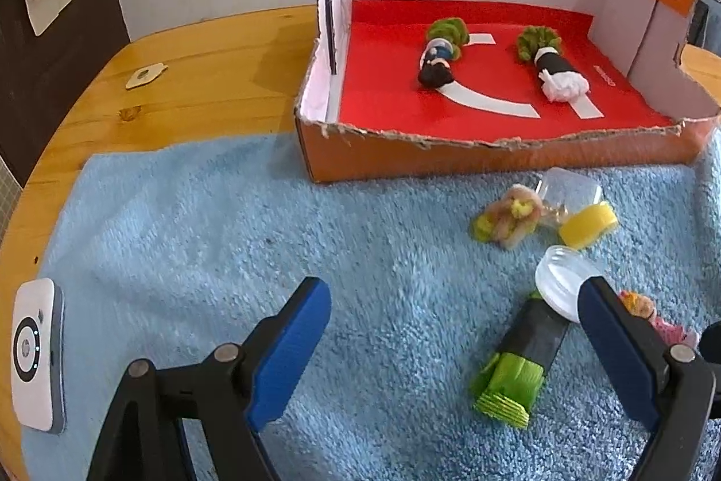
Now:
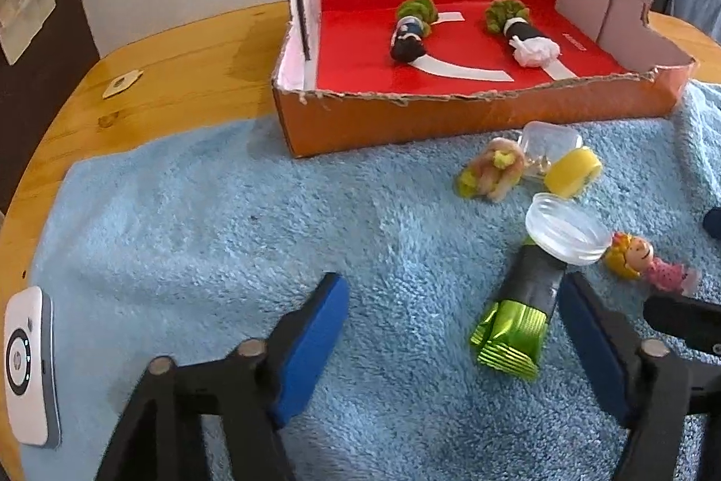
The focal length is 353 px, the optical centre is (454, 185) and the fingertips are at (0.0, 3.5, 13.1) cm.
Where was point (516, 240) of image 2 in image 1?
[525, 290]
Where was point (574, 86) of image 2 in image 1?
[599, 139]
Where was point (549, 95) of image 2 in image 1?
[572, 145]
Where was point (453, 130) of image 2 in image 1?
[474, 167]
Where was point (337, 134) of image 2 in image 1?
[357, 165]
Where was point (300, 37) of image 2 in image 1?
[327, 55]
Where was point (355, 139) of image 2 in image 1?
[374, 170]
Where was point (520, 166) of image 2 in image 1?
[536, 216]
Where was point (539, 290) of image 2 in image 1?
[539, 344]
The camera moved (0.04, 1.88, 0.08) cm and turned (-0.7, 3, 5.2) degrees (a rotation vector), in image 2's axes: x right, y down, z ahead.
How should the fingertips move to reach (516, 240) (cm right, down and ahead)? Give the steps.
Match in image 1: (525, 290)
Lens distortion: too large to triangulate
Estimated depth ~ 15.7 cm
Right of the camera = (x - centre x) * depth / focal length = (516 - 454) * 15.7 / 353 = 2.8 cm
Down from the camera = (y - centre y) * depth / focal length = (240 - 185) * 15.7 / 353 = 2.4 cm
From the fingertips = (right, down, depth) - fingertips = (2.8, 2.4, 15.7) - (0.0, 3.5, 13.1) = (2.8, -1.1, 2.6) cm
Between the fingers? no
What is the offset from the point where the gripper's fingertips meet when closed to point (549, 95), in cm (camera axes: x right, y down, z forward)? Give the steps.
Match in image 1: (572, 145)
Lens distortion: small
Without the rotation = (572, 145) rotated by (0.7, -3, -5.2) degrees = (548, 132)
Parallax in y = 132 - 95 = 37 px
Pixels from centre = 132 - 185 = -53 px
Depth = (focal length * move down - pixels from centre * move ahead) / parallax = (353 * 1.88 - (-53) * 0.08) / 37 = (663.64 - (-4.24)) / 37 = 667.88 / 37 = 18.1 cm
Right of the camera ~ 5.1 cm
Down from the camera ~ -4.8 cm
From the fingertips = (right, down, depth) - fingertips = (5.1, -4.8, 18.1) - (0.0, 3.5, 13.1) = (5.1, -8.3, 5.0) cm
Between the fingers? no
